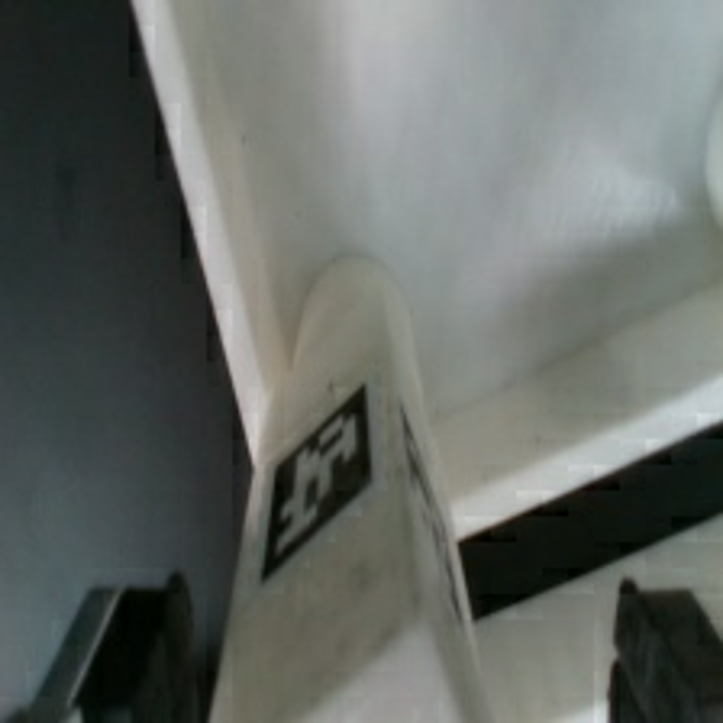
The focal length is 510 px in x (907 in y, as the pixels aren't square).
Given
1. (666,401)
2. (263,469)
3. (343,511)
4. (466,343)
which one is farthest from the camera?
(466,343)

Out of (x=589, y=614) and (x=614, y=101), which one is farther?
(x=589, y=614)

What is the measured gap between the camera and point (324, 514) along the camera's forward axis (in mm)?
80

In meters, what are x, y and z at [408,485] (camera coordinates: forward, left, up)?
(0.071, -0.006, -0.010)

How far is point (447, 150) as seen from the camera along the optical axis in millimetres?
136

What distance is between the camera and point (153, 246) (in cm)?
14.1

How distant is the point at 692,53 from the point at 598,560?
90 mm

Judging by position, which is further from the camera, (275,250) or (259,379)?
(275,250)

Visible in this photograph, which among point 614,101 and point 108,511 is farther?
point 108,511

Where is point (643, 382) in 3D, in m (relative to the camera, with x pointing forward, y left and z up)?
(0.133, -0.072, -0.004)

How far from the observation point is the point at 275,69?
12.9 cm

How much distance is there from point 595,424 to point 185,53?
0.361 ft

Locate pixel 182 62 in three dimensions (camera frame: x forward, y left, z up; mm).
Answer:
(108, 39, 35)

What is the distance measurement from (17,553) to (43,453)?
0.024 m

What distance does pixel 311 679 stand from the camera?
0.200 feet

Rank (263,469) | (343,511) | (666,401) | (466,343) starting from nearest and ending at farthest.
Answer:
(343,511), (263,469), (666,401), (466,343)

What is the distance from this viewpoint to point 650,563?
0.164 meters

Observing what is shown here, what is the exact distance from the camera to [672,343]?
0.138 meters

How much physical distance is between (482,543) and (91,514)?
0.406 feet

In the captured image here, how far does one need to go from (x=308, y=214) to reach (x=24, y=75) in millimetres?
74

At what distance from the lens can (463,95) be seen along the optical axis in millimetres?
132

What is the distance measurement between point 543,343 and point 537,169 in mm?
29

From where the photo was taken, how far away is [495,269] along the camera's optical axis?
0.143 meters
